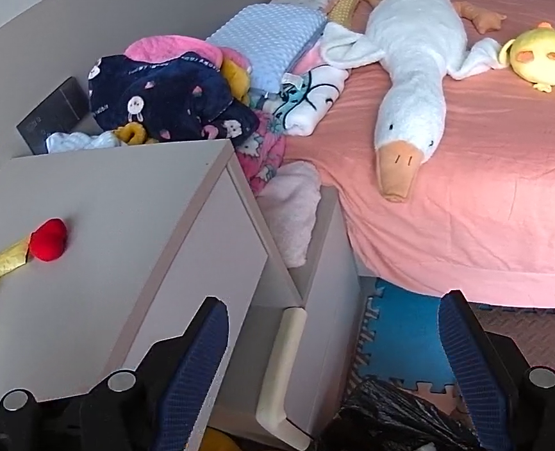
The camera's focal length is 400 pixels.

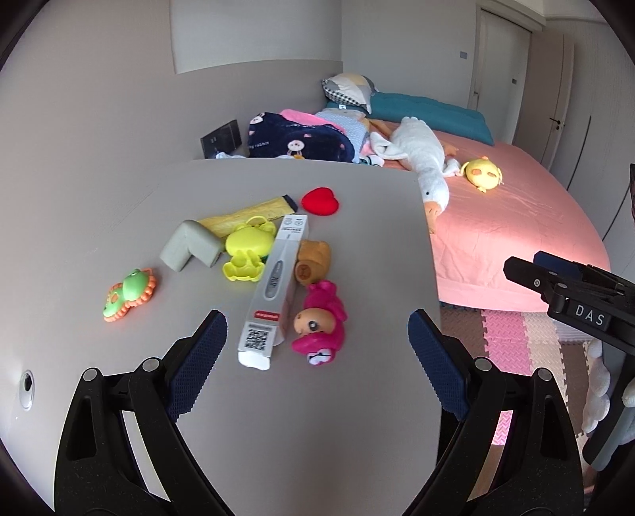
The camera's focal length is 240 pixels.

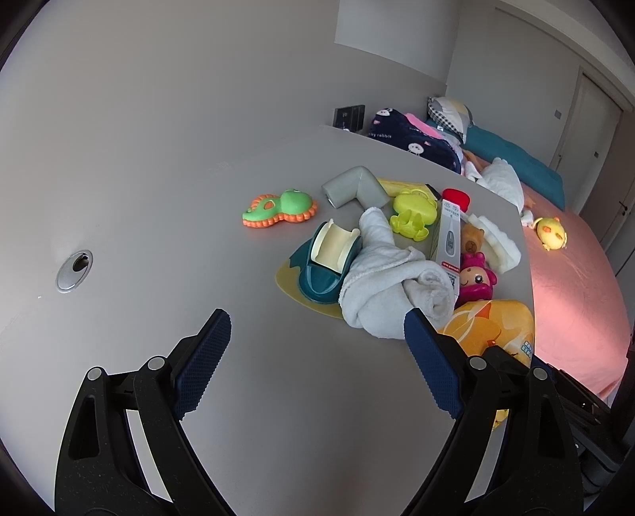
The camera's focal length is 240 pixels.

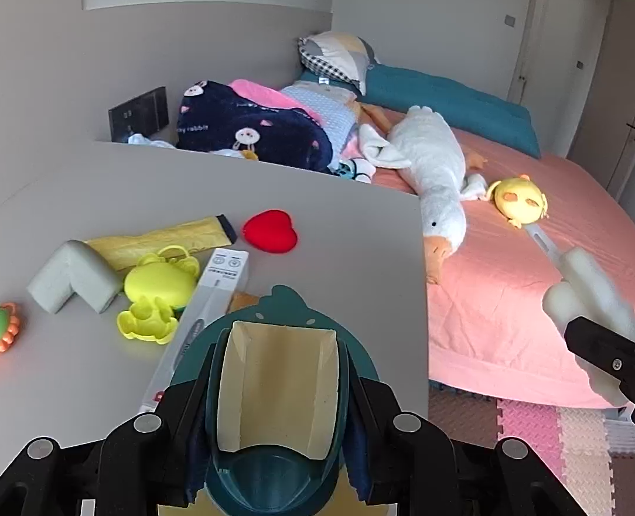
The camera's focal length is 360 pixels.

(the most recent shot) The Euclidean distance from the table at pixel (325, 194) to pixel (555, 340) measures 87.6 cm.
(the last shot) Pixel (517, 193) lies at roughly 104.3 cm from the camera.
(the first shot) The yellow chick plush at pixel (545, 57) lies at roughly 71.3 cm from the camera.
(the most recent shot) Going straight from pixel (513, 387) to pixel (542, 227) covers 54.8 cm.
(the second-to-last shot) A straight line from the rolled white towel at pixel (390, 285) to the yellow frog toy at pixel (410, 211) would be 14.4 cm long.
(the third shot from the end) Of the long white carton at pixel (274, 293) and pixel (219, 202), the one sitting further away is pixel (219, 202).
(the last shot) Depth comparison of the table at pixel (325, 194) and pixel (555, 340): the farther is pixel (555, 340).
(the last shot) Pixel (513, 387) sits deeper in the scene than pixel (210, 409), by 91.5 cm.
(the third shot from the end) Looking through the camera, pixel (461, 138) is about 150.9 cm away.
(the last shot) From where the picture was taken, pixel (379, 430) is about 7.6 cm away.
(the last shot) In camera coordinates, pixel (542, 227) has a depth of 109.2 cm.
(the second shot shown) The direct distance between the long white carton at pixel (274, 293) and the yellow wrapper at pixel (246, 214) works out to 13.9 cm.
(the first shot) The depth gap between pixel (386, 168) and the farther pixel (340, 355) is 18.6 cm.
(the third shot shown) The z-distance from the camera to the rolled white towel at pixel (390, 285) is 15.5 cm.
